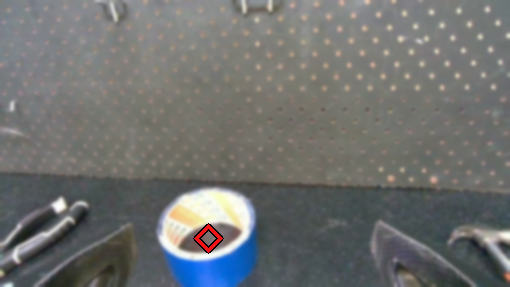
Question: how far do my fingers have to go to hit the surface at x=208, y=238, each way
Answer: 5.3 centimeters to the left, 15.3 centimeters down, 13.2 centimeters forward

